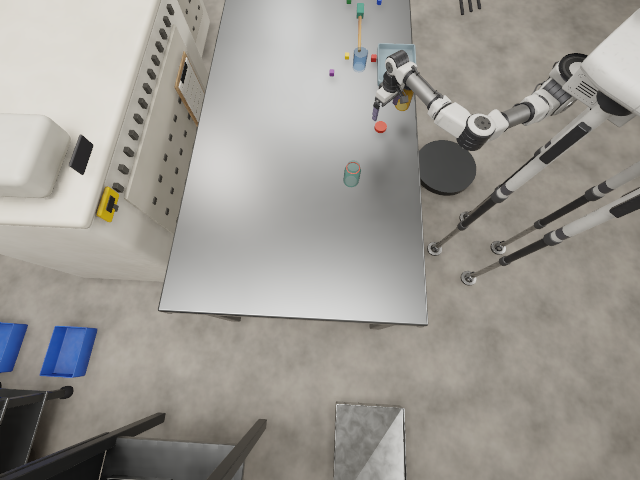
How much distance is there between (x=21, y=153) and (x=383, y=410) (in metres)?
1.930

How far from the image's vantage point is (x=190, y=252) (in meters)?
1.215

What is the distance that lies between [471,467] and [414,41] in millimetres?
3154

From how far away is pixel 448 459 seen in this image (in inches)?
67.60

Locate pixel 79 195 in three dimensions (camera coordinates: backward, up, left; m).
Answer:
(-1.042, 0.149, 0.808)

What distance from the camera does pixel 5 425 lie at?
1.620m

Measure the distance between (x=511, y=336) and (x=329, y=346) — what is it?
112.9 cm

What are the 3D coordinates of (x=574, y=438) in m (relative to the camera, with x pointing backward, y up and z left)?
(-1.744, -1.116, -1.431)

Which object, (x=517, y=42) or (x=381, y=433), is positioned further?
(x=517, y=42)

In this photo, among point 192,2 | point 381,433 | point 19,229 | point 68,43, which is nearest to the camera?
point 19,229

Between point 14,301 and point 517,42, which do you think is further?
point 517,42

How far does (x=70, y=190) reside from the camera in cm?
104.9

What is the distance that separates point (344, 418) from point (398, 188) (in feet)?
4.263

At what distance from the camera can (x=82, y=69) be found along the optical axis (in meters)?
1.220

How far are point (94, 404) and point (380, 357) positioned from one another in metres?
1.711

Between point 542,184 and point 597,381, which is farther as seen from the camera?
point 542,184

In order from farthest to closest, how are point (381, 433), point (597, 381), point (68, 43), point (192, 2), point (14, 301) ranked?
point (192, 2) → point (14, 301) → point (597, 381) → point (381, 433) → point (68, 43)

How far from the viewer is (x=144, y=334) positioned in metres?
1.945

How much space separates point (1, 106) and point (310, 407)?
1.972 metres

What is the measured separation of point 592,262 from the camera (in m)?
2.067

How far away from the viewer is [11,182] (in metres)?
0.928

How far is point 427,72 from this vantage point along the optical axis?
260.2cm

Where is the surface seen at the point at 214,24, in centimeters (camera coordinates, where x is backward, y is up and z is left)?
(-280.3, 194.7, 95.3)
